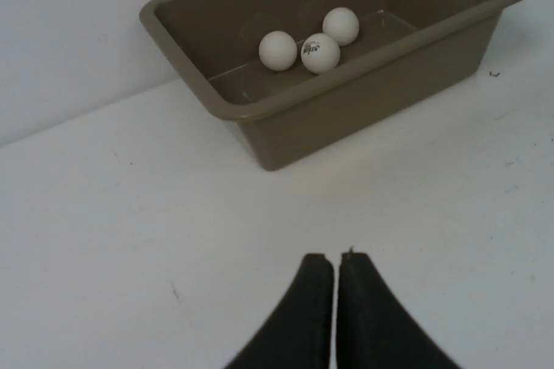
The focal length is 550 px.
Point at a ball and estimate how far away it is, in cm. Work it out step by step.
Pixel: (341, 22)
Endpoints: (327, 13), (356, 36)
Span in the image = √((356 - 327)² + (36 - 13)²) = 37 px
True span ≈ 4.0 cm
Distance = focal length · true span / span in the image = 550 · 4.0 / 37 = 59.5 cm
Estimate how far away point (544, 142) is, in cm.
47.0
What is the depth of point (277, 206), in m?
0.442
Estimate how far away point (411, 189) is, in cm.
44.4
